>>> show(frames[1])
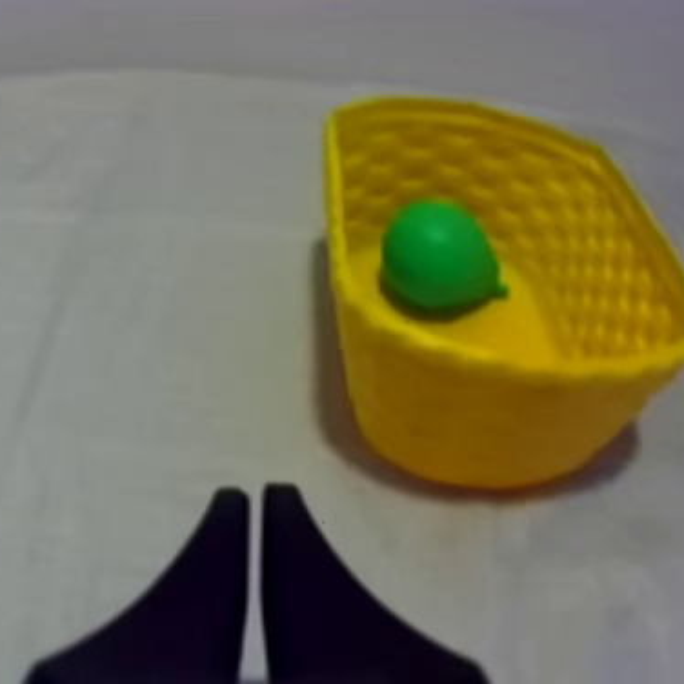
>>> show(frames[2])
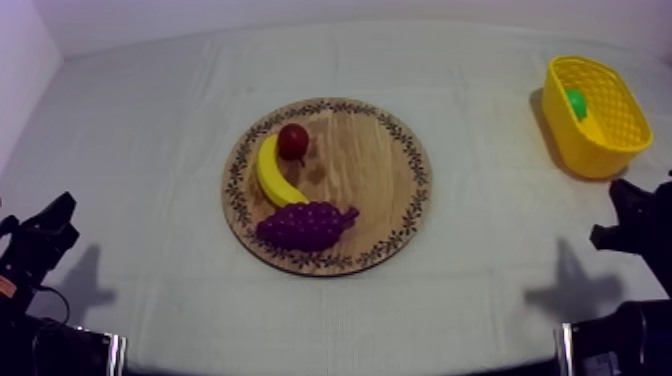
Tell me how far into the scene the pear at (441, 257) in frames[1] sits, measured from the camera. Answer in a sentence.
Seen from the camera, the pear at (441, 257) in frames[1] lies at a depth of 14.8 inches.
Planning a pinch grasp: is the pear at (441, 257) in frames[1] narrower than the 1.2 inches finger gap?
nope
